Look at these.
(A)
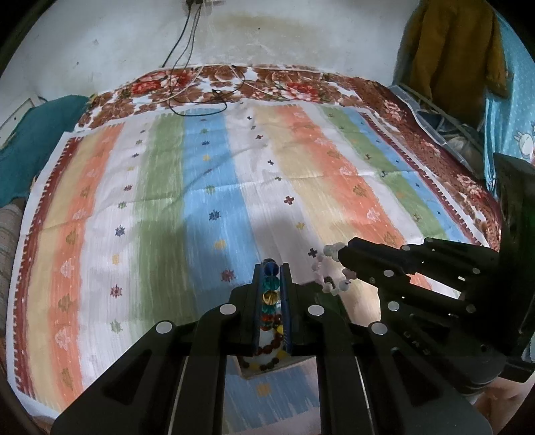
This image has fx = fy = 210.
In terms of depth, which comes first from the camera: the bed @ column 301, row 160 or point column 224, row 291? point column 224, row 291
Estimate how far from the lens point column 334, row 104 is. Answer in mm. 767 mm
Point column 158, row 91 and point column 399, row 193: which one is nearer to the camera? point column 399, row 193
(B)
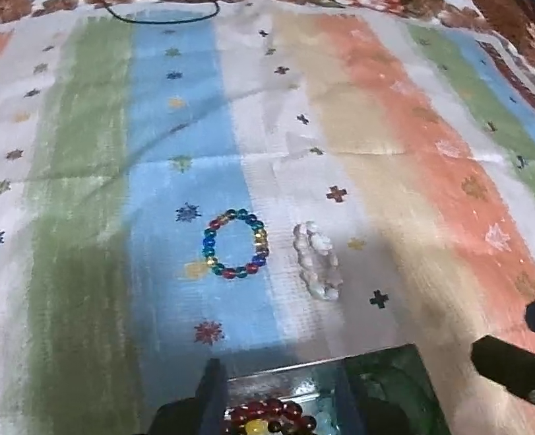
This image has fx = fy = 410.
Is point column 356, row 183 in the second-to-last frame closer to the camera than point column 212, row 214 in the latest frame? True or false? false
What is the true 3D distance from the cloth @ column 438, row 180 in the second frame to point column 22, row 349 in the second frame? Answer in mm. 447 mm
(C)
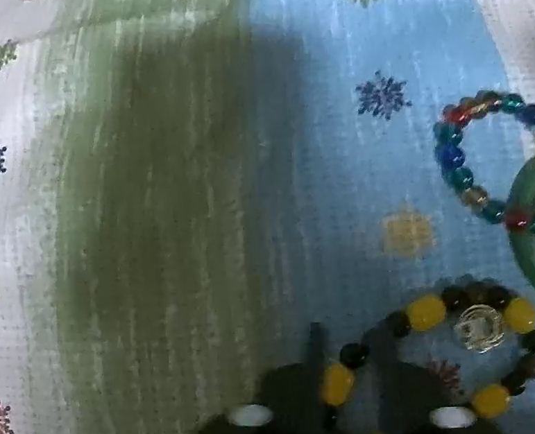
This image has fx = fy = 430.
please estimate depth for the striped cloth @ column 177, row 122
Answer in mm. 172 mm
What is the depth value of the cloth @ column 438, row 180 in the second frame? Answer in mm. 439 mm
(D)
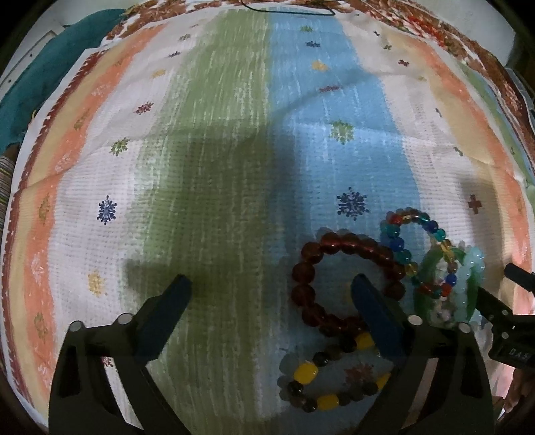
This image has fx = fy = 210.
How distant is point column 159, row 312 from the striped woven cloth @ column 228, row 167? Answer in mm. 101 mm
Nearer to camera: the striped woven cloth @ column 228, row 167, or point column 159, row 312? point column 159, row 312
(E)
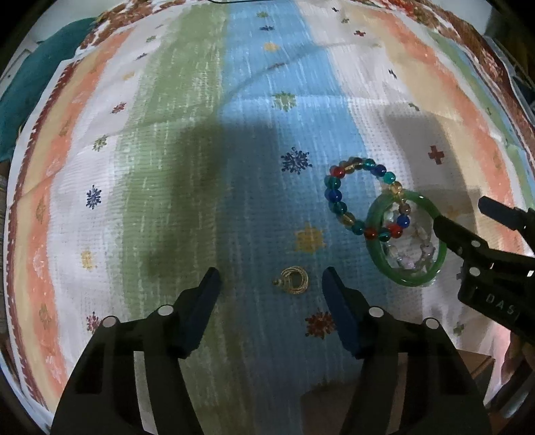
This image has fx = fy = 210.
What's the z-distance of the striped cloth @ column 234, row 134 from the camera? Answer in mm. 152 mm
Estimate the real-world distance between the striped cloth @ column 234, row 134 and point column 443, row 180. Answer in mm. 194 mm
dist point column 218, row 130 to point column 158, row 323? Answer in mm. 144 mm
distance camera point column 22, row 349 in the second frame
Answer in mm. 252 mm
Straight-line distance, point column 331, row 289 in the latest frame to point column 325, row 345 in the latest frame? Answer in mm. 52 mm
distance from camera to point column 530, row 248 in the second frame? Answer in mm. 405 mm
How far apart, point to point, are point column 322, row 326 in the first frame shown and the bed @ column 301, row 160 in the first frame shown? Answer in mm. 457 mm
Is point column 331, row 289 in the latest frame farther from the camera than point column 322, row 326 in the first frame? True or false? true
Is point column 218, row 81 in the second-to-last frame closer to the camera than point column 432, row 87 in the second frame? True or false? true
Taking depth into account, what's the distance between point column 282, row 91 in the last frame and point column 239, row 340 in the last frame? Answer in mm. 201 mm
